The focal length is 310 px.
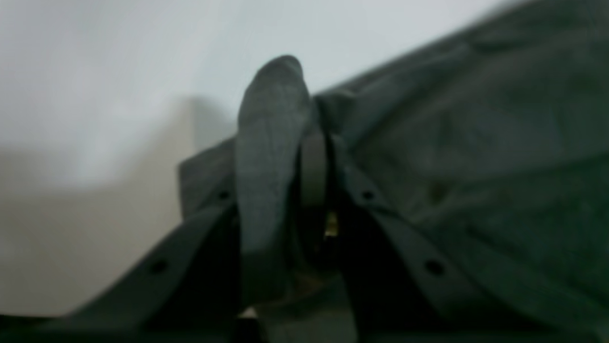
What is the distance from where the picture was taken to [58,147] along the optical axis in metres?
0.175

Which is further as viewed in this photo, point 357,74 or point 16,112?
point 16,112

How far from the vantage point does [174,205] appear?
16.6 centimetres

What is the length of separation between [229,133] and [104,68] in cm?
7.6

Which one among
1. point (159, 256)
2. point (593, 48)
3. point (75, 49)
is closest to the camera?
point (159, 256)

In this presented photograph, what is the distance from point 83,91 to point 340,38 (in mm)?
138

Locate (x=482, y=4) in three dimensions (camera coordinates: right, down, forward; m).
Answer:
(0.066, -0.062, 0.114)

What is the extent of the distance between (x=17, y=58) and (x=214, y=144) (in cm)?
12.9

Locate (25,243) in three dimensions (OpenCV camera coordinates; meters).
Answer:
(-0.186, 0.048, 0.202)

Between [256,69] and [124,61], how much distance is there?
0.071m

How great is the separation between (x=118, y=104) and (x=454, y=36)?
0.161m

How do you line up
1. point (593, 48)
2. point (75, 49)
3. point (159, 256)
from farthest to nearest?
point (75, 49) > point (593, 48) > point (159, 256)

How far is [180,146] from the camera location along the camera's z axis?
0.156 meters

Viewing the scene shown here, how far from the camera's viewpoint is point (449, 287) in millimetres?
59

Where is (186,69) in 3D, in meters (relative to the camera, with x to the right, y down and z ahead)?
(-0.056, -0.049, 0.146)

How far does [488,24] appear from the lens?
0.116m

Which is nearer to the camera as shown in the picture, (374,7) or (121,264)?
(374,7)

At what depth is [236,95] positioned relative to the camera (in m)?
0.142

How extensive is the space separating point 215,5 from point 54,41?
9.7 centimetres

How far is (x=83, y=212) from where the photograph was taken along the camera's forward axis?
183 millimetres

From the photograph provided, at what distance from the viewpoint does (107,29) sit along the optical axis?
0.494 ft

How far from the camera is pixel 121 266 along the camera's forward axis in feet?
0.610

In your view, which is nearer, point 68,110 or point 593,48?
point 593,48
